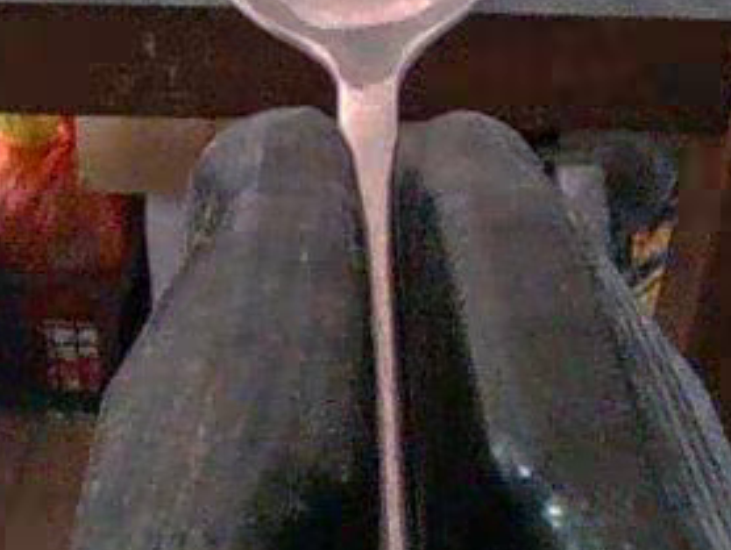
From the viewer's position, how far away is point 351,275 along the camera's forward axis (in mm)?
72

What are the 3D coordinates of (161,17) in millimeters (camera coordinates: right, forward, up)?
(-101, 505, 127)

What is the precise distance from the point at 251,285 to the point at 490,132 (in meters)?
0.040

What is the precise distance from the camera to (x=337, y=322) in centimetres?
6.7

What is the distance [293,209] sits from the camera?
7.9cm

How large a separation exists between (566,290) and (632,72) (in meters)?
0.498

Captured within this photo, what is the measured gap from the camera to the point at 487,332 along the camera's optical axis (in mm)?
66

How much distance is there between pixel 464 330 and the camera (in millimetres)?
67

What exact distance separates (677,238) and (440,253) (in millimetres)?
609

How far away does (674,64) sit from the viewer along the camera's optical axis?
1.780 feet

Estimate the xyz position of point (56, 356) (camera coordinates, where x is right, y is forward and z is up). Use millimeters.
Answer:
(-368, 1259, -94)

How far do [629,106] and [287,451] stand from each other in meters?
0.528

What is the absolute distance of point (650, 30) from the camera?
523 millimetres

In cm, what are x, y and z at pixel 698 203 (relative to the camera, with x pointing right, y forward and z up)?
(19.1, 62.4, 4.3)

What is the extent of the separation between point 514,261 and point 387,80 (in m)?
0.043

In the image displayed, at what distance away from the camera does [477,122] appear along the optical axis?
4.20 inches

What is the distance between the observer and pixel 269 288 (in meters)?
0.069
